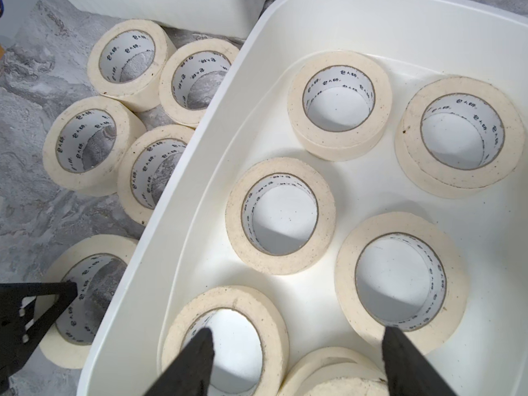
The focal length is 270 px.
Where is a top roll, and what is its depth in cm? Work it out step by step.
Position in the image: (135, 36)
Edge pixels: (118, 100), (142, 19)
Apparent size = sqrt((142 - 118)^2 + (100 - 19)^2) = 84 px
Physical size: about 12.0 cm
Distance = focal length * physical size / apparent size = 270 * 12.0 / 84 = 38.6 cm
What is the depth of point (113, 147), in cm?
34.4
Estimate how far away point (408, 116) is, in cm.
29.5
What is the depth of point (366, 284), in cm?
28.6
